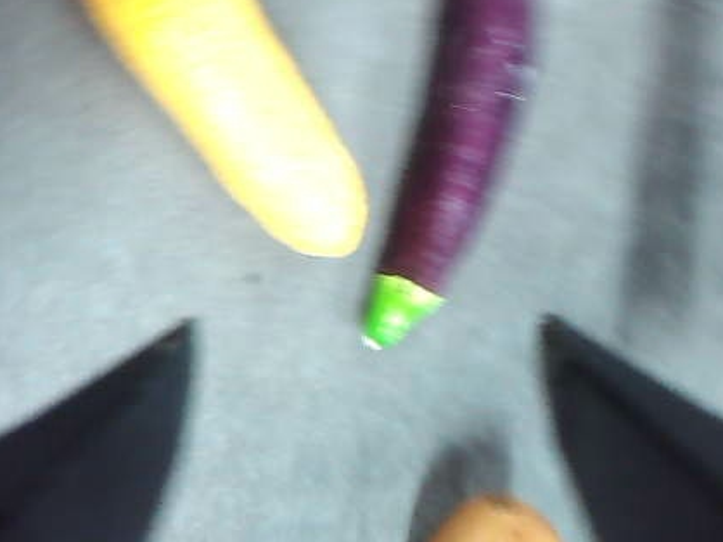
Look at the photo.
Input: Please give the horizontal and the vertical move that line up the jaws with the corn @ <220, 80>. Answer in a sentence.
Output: The gripper is lined up with the corn @ <220, 80> once it moves 2 inches left and 1 inch up.
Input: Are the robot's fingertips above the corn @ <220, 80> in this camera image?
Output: No.
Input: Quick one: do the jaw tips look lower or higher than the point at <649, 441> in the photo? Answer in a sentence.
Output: In the photo, the jaw tips appear higher than the point at <649, 441>.
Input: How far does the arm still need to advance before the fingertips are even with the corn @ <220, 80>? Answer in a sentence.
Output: The remaining forward travel before the fingers are even with the corn @ <220, 80> is 5 inches.
